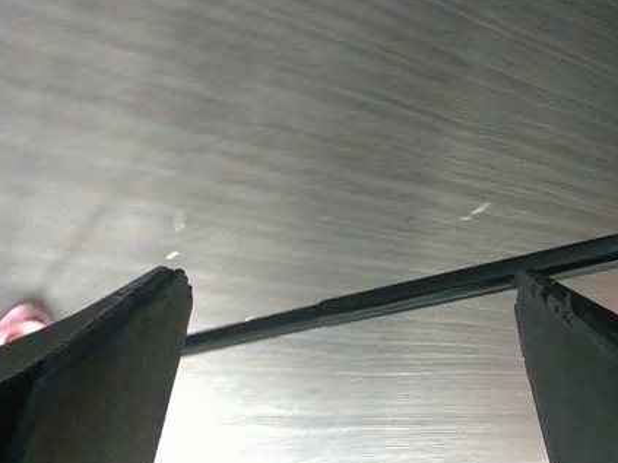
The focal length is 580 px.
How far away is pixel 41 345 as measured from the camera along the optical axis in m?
0.096

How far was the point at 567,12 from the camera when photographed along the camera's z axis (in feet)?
1.190

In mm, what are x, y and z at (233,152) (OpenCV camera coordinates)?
(-39, -41, 301)

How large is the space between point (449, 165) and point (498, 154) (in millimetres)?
40

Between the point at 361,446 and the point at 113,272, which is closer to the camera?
the point at 113,272

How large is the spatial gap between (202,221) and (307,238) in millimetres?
60

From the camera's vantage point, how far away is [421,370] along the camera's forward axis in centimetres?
37.4

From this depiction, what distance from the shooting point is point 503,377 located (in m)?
0.403

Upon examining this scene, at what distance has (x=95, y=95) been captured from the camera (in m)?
0.272

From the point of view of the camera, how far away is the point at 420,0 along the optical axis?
0.322m

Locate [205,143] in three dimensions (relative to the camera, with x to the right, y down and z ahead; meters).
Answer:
(-0.052, -0.045, 0.295)

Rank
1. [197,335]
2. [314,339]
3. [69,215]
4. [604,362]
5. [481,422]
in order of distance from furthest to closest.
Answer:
1. [481,422]
2. [314,339]
3. [197,335]
4. [69,215]
5. [604,362]

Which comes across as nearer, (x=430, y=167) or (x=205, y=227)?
(x=205, y=227)

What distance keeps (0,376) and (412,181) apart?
28.6 cm

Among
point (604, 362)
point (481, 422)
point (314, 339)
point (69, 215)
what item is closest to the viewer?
point (604, 362)

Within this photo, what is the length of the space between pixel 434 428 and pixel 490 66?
243mm

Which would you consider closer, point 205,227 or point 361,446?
point 205,227

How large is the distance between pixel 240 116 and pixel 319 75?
0.161ft

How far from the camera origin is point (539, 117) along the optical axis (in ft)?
1.217

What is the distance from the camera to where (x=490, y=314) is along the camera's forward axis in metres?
0.387

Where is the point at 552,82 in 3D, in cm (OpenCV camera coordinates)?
(16.5, -10.1, 36.9)

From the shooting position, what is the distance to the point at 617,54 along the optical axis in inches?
15.19

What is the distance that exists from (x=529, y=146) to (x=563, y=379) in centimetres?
29.4
